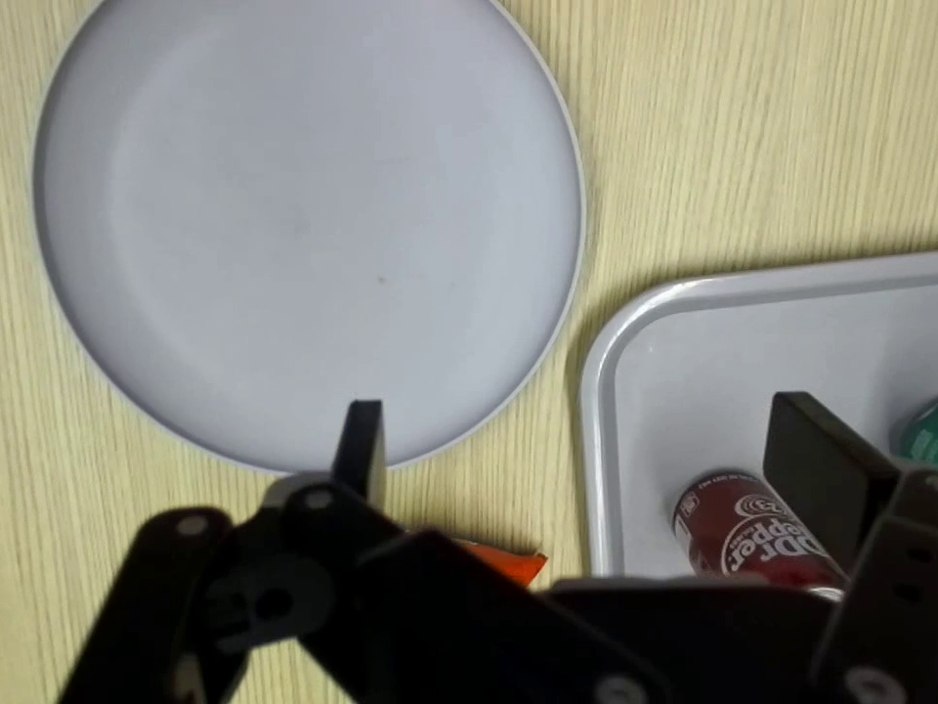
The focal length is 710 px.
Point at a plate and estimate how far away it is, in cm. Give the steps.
Pixel: (307, 174)
Endpoints: (38, 236), (582, 236)
Span in the image = 582 − 38 = 544 px
Physical span ≈ 26.4 cm
Depth = focal length × physical span ÷ span in the image = 710 × 26.4 ÷ 544 = 34.5 cm
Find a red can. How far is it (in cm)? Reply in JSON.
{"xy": [742, 534], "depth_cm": 33.3}
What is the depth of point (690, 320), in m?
0.37
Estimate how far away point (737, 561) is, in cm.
32.2
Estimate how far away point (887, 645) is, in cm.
7.3
